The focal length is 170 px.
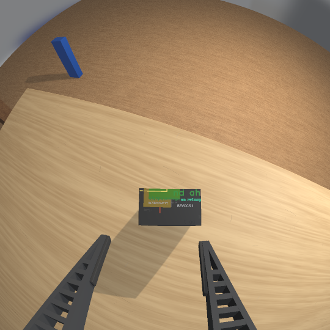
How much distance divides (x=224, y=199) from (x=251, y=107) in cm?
144.1

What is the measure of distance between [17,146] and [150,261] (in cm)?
46.1

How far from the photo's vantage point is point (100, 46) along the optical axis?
1.786m

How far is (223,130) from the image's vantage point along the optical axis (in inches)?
52.25

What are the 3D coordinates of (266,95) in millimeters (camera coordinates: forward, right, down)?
(1453, 1042, -734)

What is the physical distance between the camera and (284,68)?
1631 millimetres

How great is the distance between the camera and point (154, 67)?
158.7cm

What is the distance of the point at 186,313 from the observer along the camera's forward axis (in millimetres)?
235

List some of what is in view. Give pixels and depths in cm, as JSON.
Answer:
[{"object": "box", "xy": [170, 207], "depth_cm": 20.9}]

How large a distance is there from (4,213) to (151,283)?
41.6 cm

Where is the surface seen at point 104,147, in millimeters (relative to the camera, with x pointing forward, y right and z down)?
(344, -128, -36)

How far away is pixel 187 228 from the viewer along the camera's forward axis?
0.949 ft

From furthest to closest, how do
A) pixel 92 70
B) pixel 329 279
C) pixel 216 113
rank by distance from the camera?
pixel 92 70, pixel 216 113, pixel 329 279

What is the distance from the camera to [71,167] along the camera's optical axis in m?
0.333

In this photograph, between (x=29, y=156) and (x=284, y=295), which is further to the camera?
(x=29, y=156)

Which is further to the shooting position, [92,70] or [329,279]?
[92,70]

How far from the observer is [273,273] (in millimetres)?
247

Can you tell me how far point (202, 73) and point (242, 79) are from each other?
430 mm
